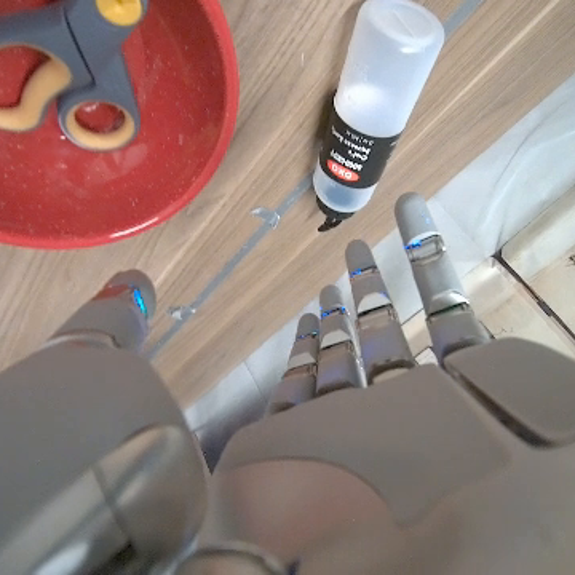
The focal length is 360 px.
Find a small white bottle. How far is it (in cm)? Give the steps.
Location: (368, 104)
Opposite edges: (333, 102), (402, 129)
Span in pixels = sqrt((402 - 333)^2 + (129 - 102)^2) = 74 px
Real span: about 5.6 cm
Depth = focal length * real span / span in pixels = 360 * 5.6 / 74 = 27.2 cm
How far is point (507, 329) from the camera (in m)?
0.496
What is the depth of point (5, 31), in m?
0.148
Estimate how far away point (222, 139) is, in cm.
20.4
